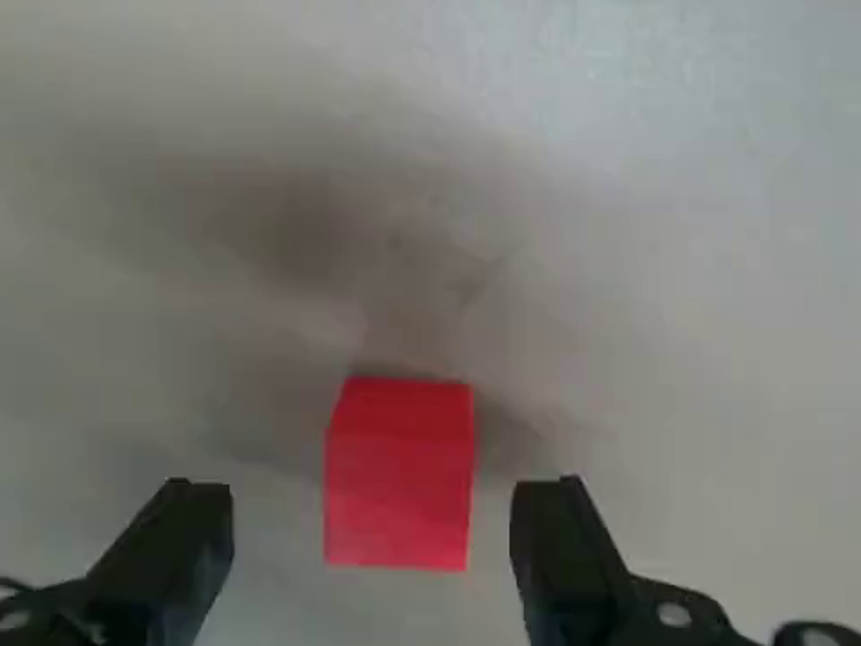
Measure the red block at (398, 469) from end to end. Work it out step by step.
Actual span ≈ 4.8 cm
Endpoints: (393, 567), (404, 377)
Apparent span = √((404 - 393)² + (567 - 377)²) = 190 px
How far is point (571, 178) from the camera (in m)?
0.178
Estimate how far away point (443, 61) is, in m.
0.171
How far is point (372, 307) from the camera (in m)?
0.187
